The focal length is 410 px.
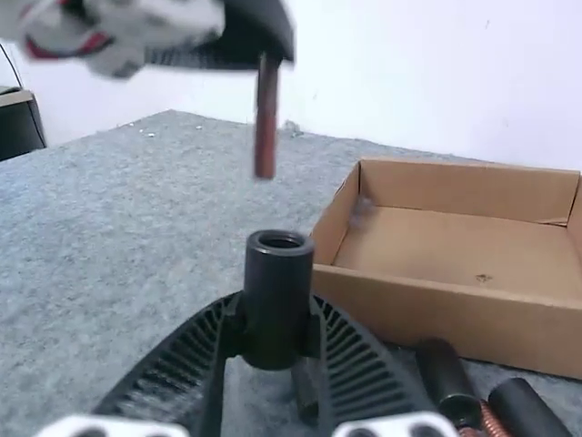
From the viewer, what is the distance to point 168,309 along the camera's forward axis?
25.3 cm

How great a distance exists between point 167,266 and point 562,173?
0.289 meters

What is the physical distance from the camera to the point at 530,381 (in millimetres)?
197

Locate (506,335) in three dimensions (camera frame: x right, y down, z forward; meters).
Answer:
(0.104, 0.057, 0.196)

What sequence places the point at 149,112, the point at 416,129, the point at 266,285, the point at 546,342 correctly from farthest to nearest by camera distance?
the point at 149,112 → the point at 416,129 → the point at 546,342 → the point at 266,285

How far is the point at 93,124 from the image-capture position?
78.8 centimetres

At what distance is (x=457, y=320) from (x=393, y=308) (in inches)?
1.21

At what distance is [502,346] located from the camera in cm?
20.0

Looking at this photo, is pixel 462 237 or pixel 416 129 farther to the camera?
pixel 416 129

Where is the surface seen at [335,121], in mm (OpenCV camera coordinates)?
(61, -118, 523)

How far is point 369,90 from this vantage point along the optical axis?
481 millimetres

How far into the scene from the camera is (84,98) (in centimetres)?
76.5

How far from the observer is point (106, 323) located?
24.7cm

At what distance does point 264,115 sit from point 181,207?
226mm

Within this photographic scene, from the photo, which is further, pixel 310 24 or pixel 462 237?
pixel 310 24

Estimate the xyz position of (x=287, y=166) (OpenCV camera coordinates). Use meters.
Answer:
(0.001, -0.051, 0.427)

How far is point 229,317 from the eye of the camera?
0.107 m

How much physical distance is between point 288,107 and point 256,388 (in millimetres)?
416

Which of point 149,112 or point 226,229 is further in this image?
point 149,112

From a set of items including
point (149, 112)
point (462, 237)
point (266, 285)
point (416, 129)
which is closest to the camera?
point (266, 285)

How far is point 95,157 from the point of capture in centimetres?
50.7

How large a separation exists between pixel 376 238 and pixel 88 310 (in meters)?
0.207

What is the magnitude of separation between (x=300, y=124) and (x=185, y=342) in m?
0.482
